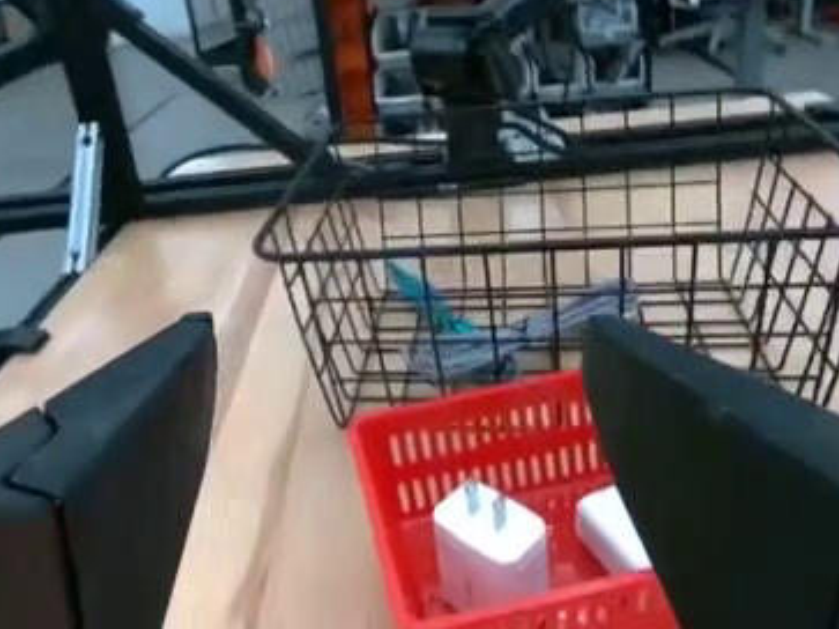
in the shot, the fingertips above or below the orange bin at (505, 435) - above
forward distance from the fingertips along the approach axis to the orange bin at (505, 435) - 18.6 cm
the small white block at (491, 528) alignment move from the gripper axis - 5.0 cm to the right and 14.5 cm down
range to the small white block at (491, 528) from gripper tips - 19.4 cm
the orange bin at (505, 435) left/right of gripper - right
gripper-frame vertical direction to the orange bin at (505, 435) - down
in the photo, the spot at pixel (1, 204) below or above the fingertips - above
